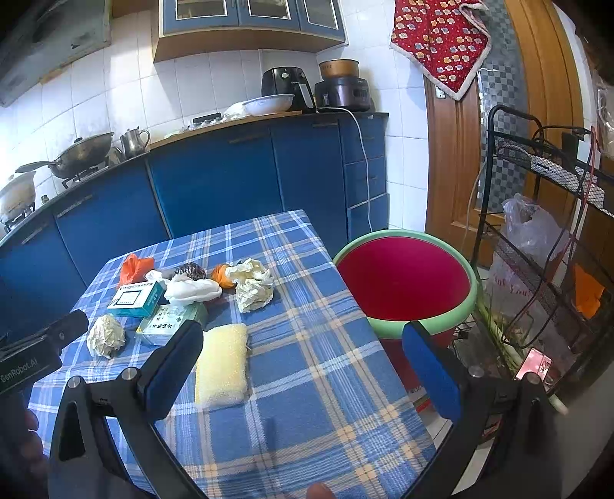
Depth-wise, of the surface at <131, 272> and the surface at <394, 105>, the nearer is the surface at <131, 272>.
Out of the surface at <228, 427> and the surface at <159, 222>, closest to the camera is the surface at <228, 427>.
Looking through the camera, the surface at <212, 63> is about 909 mm away.
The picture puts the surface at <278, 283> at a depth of 324 mm.
